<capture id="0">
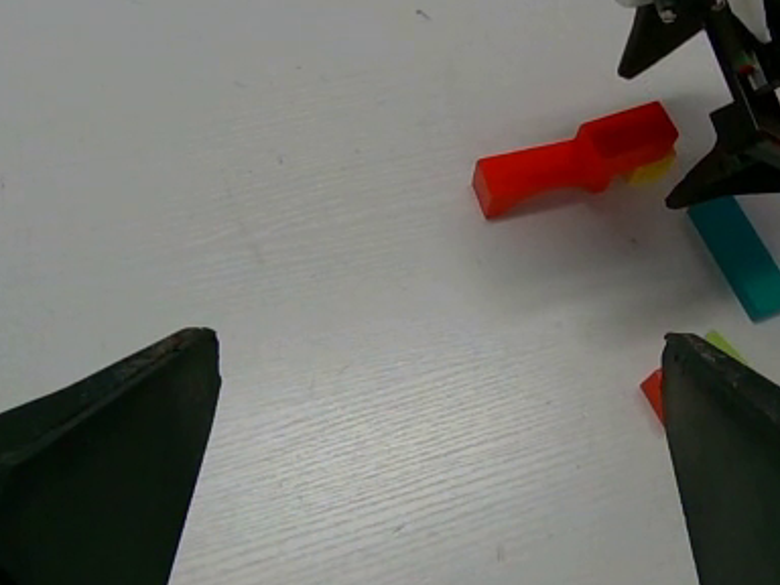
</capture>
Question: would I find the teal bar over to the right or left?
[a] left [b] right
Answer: b

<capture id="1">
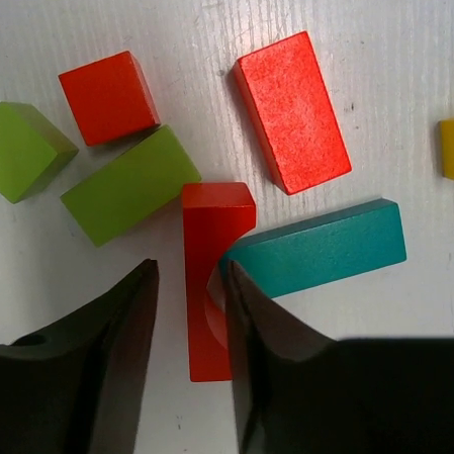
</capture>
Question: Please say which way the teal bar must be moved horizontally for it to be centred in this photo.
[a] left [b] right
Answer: a

